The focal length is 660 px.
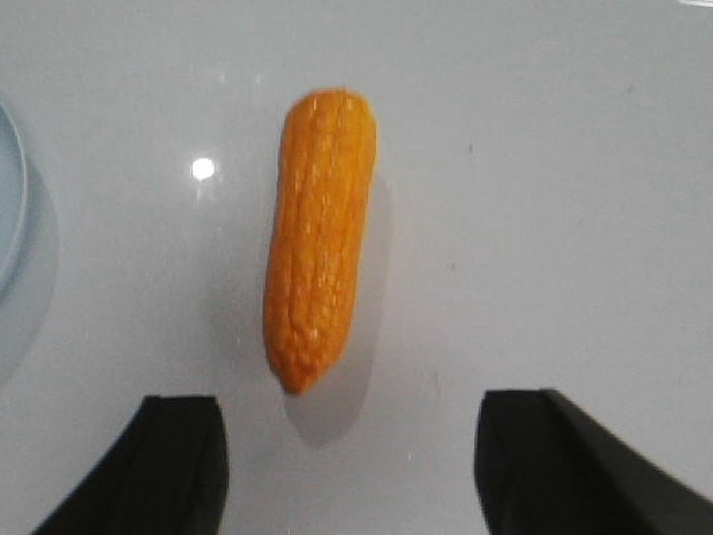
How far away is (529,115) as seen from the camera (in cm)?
35.2

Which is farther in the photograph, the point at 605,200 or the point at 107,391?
the point at 605,200

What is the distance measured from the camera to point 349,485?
0.915 ft

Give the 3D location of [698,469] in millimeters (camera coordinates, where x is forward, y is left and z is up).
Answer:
(287, -144, -85)

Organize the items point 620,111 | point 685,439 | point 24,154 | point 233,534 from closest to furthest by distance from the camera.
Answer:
point 233,534, point 685,439, point 24,154, point 620,111

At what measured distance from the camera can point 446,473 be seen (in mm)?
282

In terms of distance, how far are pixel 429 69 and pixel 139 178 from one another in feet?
0.537

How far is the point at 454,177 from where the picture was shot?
336mm

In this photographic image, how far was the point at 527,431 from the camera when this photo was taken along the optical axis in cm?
10.0

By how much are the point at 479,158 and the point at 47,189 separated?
217 mm

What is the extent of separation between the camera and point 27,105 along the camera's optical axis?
344 millimetres

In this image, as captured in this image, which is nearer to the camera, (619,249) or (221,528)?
(221,528)

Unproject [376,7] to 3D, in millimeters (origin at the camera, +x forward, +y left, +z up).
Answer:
(376, -11, 147)

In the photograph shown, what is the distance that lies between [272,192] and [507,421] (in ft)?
0.802

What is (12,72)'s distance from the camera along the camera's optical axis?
352 millimetres

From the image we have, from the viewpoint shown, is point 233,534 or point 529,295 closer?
point 233,534

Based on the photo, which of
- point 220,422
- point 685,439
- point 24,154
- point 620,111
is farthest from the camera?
point 620,111

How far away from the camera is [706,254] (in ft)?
1.066

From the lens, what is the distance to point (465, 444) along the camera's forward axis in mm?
287

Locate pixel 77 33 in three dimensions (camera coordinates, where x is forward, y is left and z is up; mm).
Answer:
(363, 154, 129)

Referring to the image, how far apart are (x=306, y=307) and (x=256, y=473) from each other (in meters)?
0.075

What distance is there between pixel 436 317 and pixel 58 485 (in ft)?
0.581

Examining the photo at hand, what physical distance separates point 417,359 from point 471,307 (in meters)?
0.036
